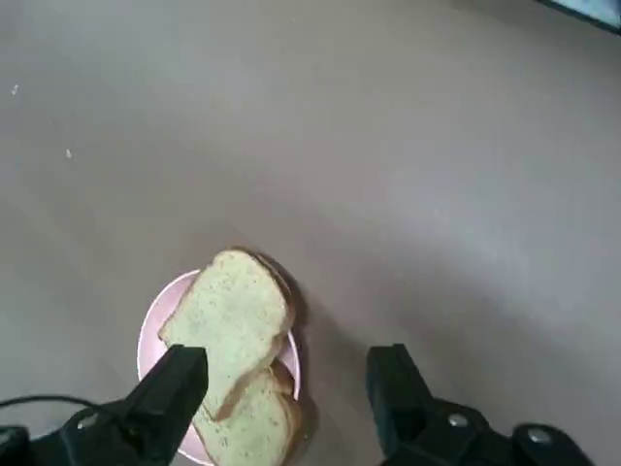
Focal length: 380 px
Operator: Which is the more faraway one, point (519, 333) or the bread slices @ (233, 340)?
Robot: bread slices @ (233, 340)
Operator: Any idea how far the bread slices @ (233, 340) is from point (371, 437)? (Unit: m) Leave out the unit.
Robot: 0.156
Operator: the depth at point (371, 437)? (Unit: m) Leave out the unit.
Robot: 0.345
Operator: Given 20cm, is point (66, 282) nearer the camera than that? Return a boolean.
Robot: False
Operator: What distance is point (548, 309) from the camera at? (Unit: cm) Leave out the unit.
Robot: 30.0
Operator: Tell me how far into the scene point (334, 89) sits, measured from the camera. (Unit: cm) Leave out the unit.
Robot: 38.3
